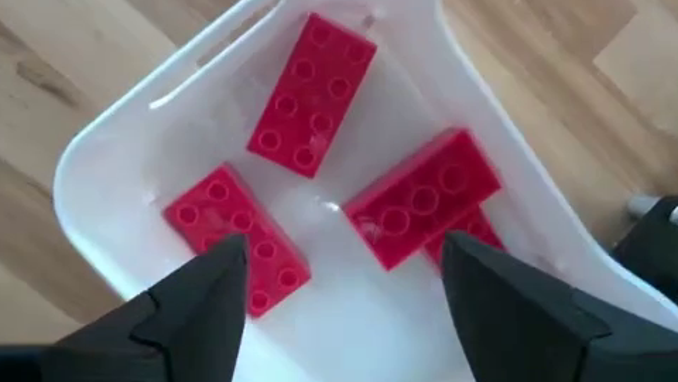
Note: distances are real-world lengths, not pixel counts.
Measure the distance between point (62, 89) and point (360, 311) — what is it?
0.578 ft

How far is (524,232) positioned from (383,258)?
0.08 metres

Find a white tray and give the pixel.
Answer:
[510, 186]

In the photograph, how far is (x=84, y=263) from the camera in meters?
0.21

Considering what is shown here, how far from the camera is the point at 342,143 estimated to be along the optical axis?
0.22 metres

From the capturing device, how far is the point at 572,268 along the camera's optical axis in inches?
9.19

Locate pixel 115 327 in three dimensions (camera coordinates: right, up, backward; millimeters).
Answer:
(-31, -19, -62)

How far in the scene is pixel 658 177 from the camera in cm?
25.0

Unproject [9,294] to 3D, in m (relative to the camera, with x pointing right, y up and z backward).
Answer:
(-0.157, -0.049, -0.207)

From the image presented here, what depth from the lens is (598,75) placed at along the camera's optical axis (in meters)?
0.23

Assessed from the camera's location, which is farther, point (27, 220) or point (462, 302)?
point (27, 220)

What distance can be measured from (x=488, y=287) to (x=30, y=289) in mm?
215

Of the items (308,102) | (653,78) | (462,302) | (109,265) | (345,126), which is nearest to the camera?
(462,302)

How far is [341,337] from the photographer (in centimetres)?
23.5

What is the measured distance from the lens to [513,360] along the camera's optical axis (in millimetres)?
79

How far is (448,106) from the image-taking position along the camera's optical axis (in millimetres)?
225

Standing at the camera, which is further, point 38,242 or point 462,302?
point 38,242

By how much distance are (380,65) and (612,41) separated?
4.65 inches
